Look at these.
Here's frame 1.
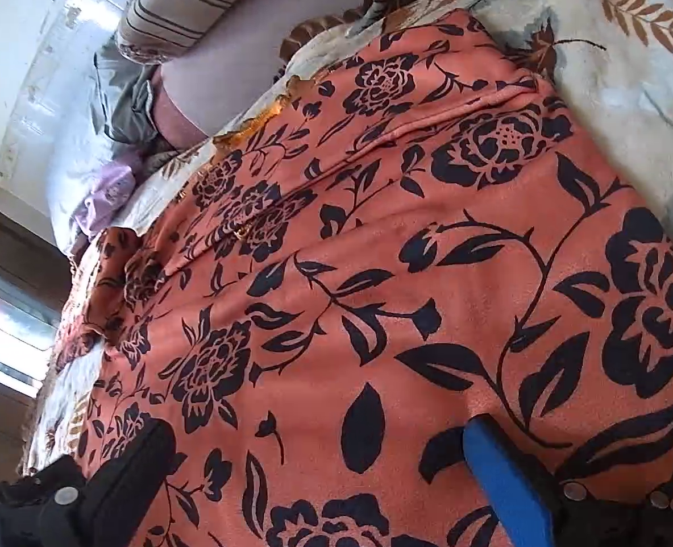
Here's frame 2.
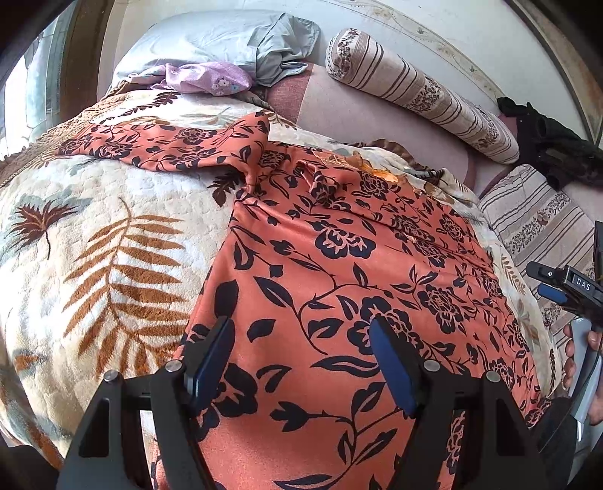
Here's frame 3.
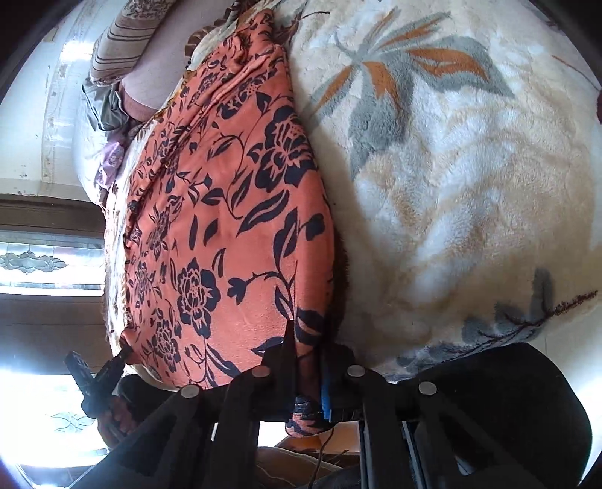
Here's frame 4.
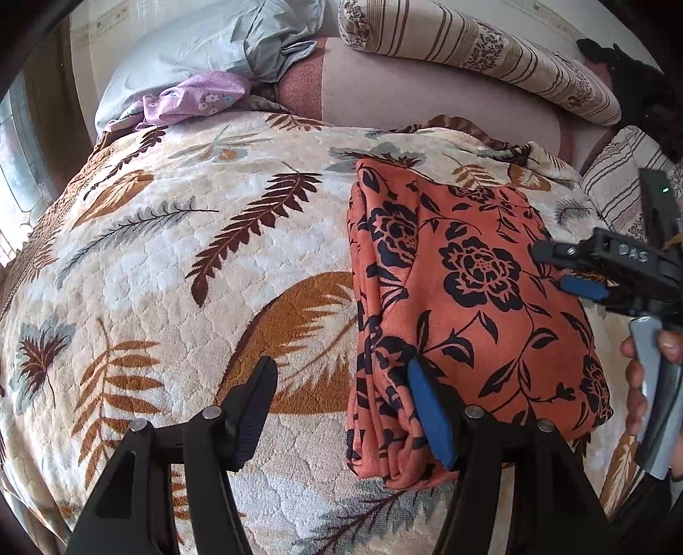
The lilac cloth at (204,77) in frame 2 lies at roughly 37.8 centimeters from the camera.
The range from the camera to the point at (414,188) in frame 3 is 9.3 centimeters.
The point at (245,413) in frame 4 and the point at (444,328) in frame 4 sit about 11.0 centimeters from each other.
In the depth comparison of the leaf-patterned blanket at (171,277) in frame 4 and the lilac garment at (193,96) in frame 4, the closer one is the leaf-patterned blanket.
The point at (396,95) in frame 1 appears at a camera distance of 24.1 centimeters.
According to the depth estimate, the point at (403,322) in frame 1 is 13.3 centimeters from the camera.
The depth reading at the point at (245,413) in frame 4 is 7.4 centimeters.
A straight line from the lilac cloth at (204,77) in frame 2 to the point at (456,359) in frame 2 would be 67.5 centimeters long.
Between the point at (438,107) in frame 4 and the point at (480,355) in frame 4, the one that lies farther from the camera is the point at (438,107) in frame 4.
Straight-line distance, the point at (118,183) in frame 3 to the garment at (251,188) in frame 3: 84.1 centimeters.
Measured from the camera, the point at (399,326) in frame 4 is 13.3 centimeters away.
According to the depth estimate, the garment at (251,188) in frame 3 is 15.2 centimeters from the camera.
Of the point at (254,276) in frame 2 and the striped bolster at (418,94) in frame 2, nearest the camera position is the point at (254,276) in frame 2.
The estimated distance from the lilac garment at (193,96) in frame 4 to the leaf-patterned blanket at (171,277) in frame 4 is 38.6 centimeters.
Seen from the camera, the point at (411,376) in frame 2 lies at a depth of 6.9 centimeters.
